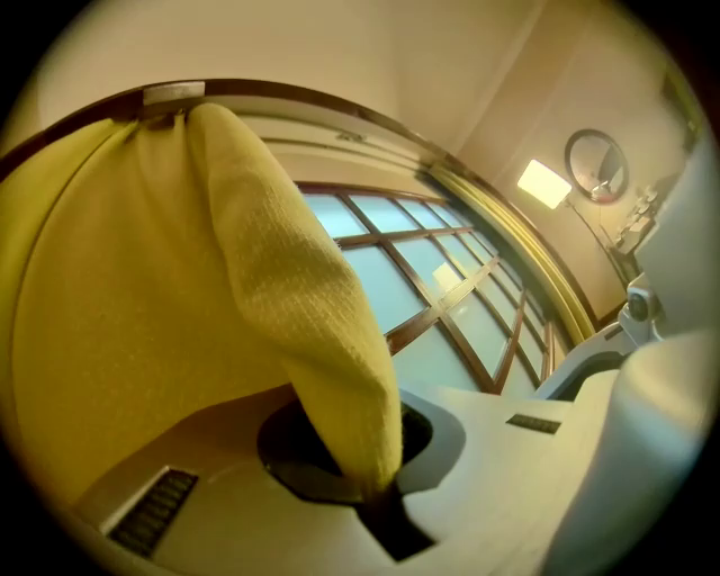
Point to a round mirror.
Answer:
(596,164)

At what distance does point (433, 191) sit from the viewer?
47.88 inches

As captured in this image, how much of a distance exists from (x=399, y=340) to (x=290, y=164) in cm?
79.0

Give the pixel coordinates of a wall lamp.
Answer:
(543, 182)

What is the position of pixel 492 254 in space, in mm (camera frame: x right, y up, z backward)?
(855, 191, -904)

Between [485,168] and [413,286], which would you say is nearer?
[413,286]

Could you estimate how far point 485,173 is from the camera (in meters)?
1.510

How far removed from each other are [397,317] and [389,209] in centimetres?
49.9

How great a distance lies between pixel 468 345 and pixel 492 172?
2208 mm

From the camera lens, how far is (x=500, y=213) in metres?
1.048

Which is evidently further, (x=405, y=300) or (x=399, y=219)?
(x=399, y=219)

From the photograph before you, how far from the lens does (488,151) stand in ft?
4.548

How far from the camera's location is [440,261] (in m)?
0.583

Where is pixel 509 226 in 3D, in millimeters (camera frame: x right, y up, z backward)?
(1131, 435, -980)

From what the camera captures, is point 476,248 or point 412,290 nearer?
point 412,290

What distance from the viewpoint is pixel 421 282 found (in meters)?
0.465

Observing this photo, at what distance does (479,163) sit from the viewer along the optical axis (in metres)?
1.520

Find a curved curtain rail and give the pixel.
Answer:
(336,108)

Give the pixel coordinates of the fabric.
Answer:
(282,294)

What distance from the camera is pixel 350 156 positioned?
2.982ft

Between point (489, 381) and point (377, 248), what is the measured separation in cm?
48.8
